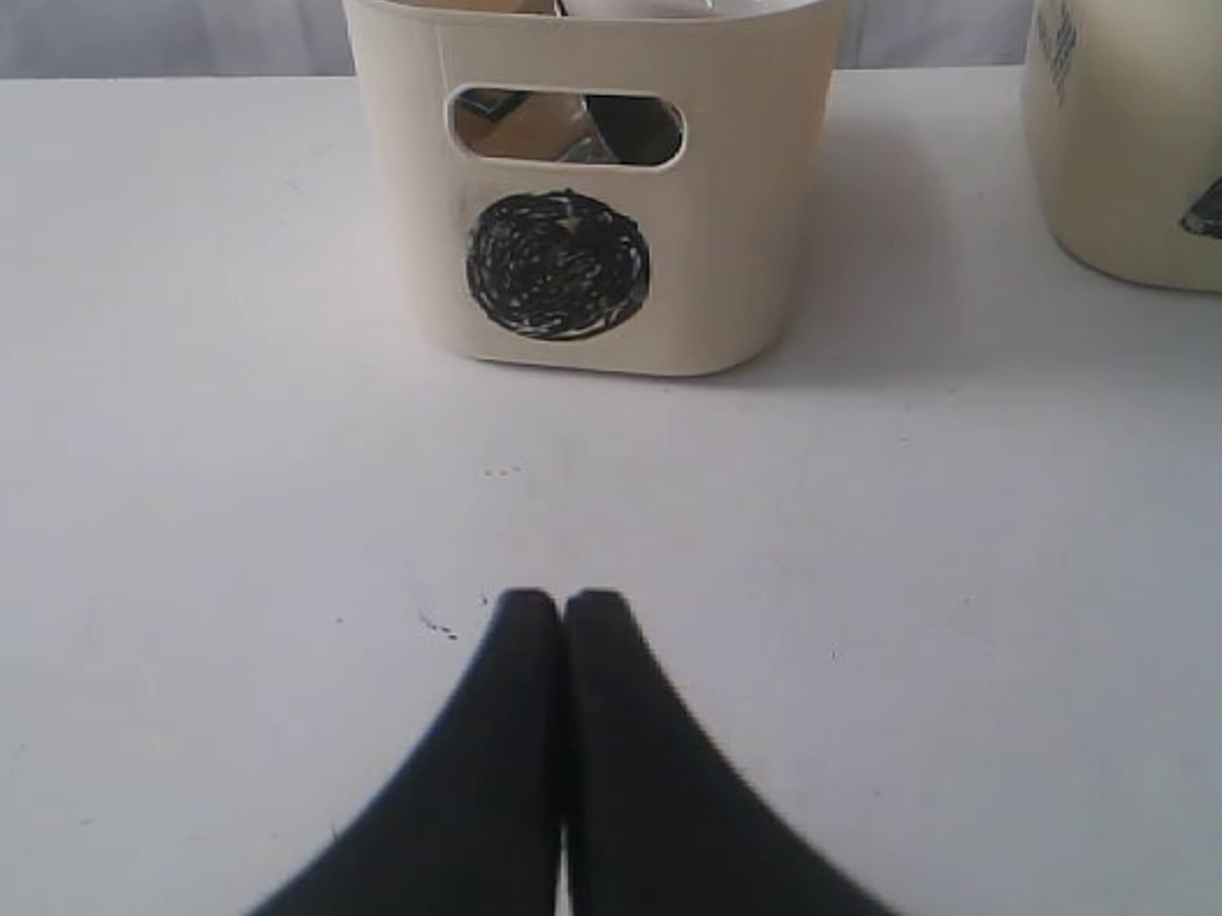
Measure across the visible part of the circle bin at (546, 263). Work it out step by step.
Physical size ≈ 15.5 cm
Edge pixels: (367, 119), (822, 119)
Apparent size = 822 − 367 = 455 px
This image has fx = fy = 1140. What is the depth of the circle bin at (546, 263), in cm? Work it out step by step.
Depth = focal length × physical size ÷ apparent size = 1140 × 15.5 ÷ 455 = 38.8 cm
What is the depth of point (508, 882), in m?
0.07
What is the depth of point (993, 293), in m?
0.49
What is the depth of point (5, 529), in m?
0.38
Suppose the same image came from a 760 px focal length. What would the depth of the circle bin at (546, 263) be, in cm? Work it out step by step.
Depth = focal length × physical size ÷ apparent size = 760 × 15.5 ÷ 455 = 25.9 cm
